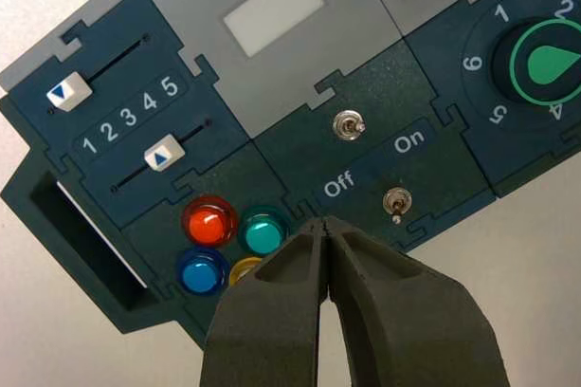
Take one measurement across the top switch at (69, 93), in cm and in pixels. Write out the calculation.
True size ~ 1.9 cm
Endpoints: (54, 105), (85, 81)
Apparent size = sqrt((85 - 54)**2 + (105 - 81)**2) = 39 px
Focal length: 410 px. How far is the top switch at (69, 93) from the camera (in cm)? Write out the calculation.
Distance = focal length * true size / apparent size = 410 * 1.9 / 39 = 20.0 cm
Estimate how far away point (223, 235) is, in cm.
23.3
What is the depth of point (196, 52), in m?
0.22
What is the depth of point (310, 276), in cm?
9.2
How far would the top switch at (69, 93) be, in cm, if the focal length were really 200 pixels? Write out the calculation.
Distance = focal length * true size / apparent size = 200 * 1.9 / 39 = 9.7 cm
